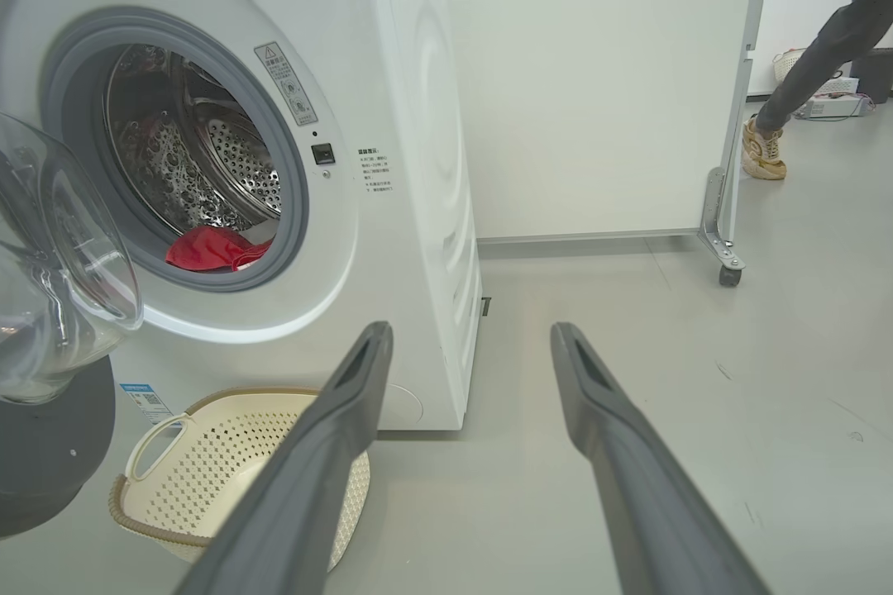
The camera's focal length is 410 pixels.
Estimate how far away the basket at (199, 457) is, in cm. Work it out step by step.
Real span ≈ 22.8 cm
Opposite edges: (143, 535), (249, 389)
Apparent span = √((249 − 143)² + (535 − 389)²) = 180 px
Distance from the camera = focal length × real span / apparent span = 410 × 22.8 / 180 = 51.9 cm
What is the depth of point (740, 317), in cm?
80.7
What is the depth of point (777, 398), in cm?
63.2
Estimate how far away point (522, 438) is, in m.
0.640
